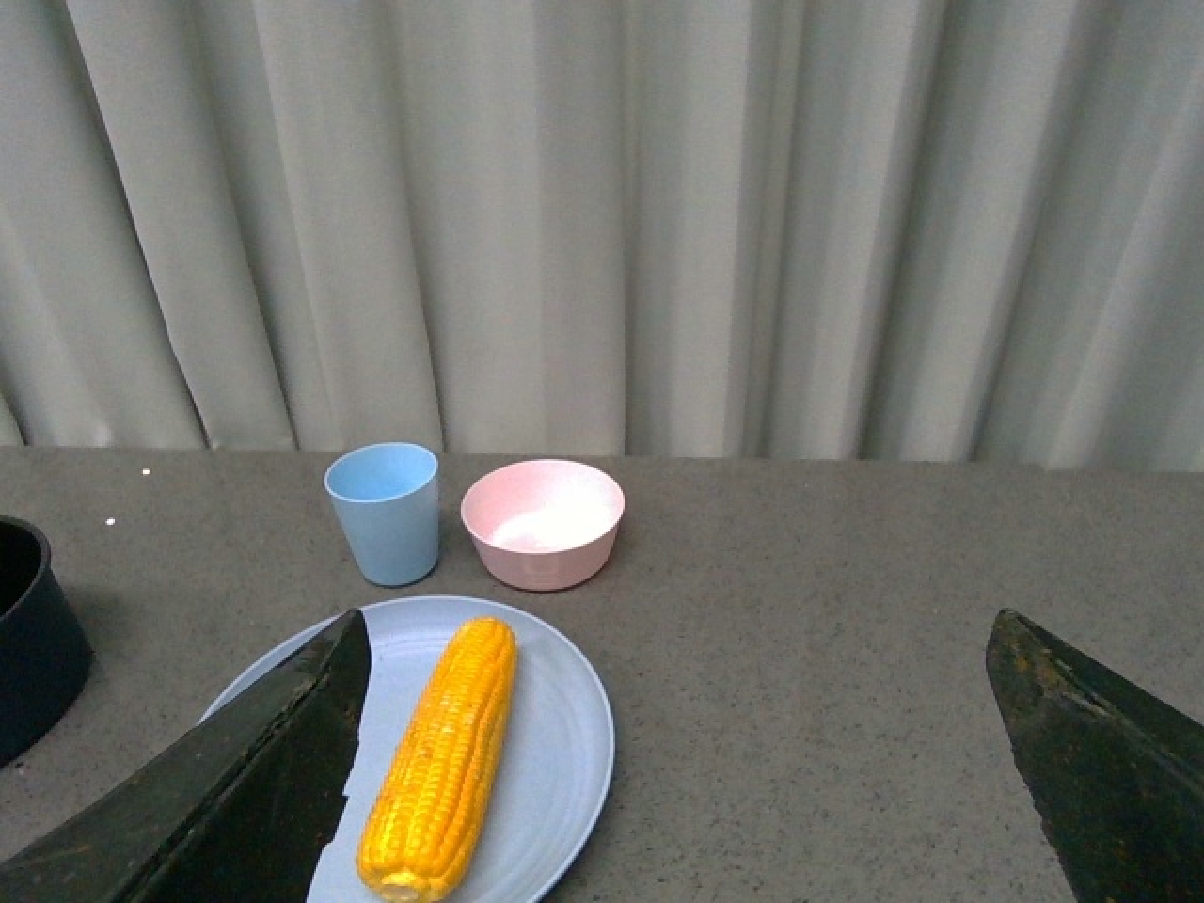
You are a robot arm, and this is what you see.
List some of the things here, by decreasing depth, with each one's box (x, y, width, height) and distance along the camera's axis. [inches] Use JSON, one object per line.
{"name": "gray curtain", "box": [0, 0, 1204, 470], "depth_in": 24.9}
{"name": "pink bowl", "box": [461, 459, 164, 132], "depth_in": 23.6}
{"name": "blue cup", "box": [324, 442, 114, 145], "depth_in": 21.9}
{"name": "black cylindrical container", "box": [0, 517, 92, 249], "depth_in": 16.9}
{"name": "light blue plate", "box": [205, 596, 410, 307], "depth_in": 15.6}
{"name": "yellow corn cob", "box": [357, 617, 160, 286], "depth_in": 12.7}

